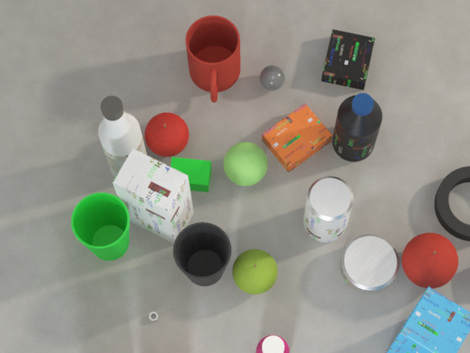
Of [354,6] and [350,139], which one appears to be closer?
[350,139]

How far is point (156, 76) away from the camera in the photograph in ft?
5.787

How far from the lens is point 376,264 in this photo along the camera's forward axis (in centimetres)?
162.3

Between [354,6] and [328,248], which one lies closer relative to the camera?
[328,248]

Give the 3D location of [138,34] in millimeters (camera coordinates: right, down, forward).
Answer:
(-155, -229, 1788)

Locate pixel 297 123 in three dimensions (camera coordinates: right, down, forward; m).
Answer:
(0.096, -0.082, 1.705)

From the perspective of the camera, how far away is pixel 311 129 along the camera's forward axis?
1.701 metres

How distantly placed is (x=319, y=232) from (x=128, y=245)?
0.287 meters

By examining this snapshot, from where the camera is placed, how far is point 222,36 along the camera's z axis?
5.698 ft

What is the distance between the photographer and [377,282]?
5.295 ft

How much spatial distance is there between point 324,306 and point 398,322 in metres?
0.111

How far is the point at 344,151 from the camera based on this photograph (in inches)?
66.28

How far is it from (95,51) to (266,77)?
0.283 metres

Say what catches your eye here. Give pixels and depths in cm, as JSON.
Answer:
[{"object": "box", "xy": [297, 137], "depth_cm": 169.7}, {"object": "mug", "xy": [213, 48], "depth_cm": 177.4}]

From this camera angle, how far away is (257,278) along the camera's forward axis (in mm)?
1595

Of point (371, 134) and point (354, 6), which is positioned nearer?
point (371, 134)

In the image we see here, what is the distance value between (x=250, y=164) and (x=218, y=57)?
0.709 ft

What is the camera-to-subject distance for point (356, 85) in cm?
174.1
